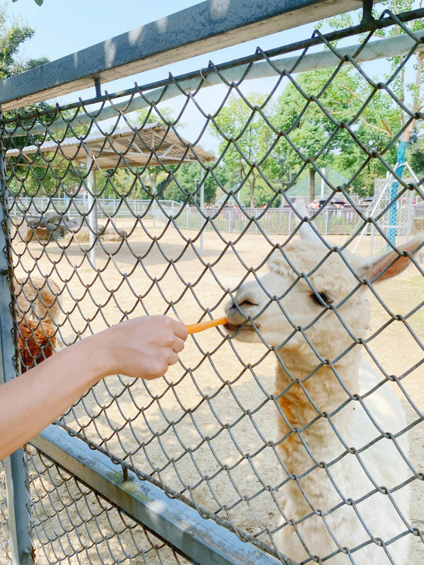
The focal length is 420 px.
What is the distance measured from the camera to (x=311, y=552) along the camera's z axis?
1.61 meters

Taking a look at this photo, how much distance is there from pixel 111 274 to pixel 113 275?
19 cm

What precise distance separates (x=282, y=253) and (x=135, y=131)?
2.34 feet

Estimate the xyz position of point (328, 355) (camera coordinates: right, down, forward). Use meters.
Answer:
(0.46, 0.29, 1.65)

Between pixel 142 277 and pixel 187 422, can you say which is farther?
pixel 142 277

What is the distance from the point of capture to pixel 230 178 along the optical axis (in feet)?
211

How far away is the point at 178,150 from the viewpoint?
49.0 ft

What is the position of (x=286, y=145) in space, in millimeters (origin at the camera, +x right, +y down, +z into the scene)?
(5705, -10477, 32250)

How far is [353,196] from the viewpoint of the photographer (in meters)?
33.7

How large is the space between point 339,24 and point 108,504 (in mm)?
16233

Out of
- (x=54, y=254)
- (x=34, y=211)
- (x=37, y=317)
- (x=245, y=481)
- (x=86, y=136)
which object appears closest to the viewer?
(x=86, y=136)

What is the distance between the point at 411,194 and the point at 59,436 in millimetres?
16875

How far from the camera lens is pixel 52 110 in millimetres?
1715

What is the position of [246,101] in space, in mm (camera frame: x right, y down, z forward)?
(94, -491, 1144)

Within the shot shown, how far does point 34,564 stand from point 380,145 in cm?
3002

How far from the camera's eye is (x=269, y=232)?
23141mm

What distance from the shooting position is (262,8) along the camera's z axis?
103cm

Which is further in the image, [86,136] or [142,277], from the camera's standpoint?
[142,277]

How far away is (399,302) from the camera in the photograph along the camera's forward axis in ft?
27.3

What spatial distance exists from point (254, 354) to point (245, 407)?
150 cm

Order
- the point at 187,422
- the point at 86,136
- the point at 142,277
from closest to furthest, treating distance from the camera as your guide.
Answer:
the point at 86,136 < the point at 187,422 < the point at 142,277

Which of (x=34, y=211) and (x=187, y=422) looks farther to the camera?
(x=34, y=211)

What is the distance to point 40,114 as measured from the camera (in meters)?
1.71
